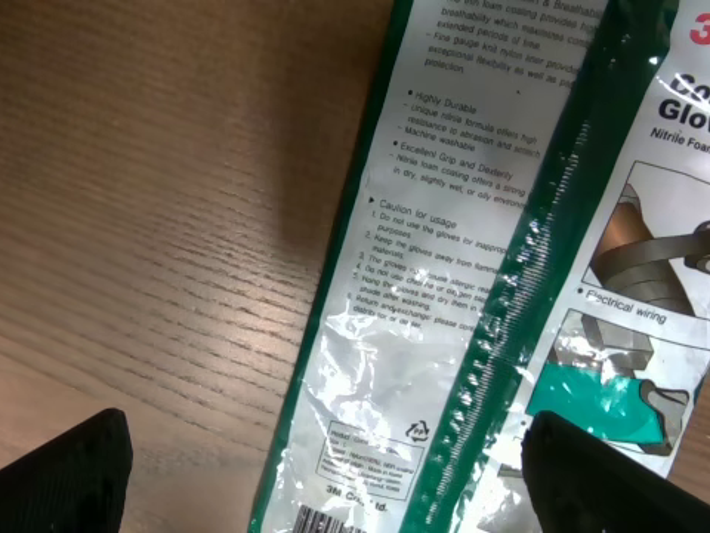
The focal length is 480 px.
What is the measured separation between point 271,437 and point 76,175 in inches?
4.73

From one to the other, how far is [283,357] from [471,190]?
88mm

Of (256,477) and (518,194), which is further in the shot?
(256,477)

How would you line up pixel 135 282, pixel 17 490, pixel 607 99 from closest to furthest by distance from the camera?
pixel 17 490
pixel 607 99
pixel 135 282

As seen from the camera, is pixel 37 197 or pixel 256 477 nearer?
pixel 37 197

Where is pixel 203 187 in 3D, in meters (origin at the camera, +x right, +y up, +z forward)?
(-0.052, 0.027, 0.162)

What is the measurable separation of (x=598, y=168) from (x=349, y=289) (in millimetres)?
87

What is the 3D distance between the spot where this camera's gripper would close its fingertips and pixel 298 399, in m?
0.085

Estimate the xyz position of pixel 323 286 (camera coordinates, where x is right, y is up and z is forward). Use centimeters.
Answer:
(-1.1, -0.7, 16.9)

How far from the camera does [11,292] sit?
6.77 inches

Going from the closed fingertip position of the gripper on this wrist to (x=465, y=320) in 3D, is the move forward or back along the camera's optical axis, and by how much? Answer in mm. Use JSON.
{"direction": "forward", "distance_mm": 66}

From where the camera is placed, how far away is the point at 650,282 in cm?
15.7

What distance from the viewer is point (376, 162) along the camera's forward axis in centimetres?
15.8

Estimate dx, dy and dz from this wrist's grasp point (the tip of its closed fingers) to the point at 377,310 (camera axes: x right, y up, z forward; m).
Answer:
(0.015, 0.019, 0.070)

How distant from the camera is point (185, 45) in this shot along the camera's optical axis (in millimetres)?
152

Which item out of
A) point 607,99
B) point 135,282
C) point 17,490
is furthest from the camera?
point 135,282

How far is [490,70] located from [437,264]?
0.063m

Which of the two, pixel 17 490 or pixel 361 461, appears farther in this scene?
pixel 361 461

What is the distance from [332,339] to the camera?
0.170 meters

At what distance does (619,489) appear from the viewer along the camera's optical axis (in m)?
0.067

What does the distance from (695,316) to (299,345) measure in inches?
5.15

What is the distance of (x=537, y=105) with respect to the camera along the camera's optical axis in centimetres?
15.5

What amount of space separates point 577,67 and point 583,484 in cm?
12.4

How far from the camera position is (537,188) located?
0.154 metres

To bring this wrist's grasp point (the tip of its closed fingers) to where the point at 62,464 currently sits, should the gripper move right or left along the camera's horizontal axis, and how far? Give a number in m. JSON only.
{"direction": "left", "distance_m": 0.040}

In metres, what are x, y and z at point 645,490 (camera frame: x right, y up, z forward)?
(0.038, -0.029, 0.065)

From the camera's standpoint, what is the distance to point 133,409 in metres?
0.183
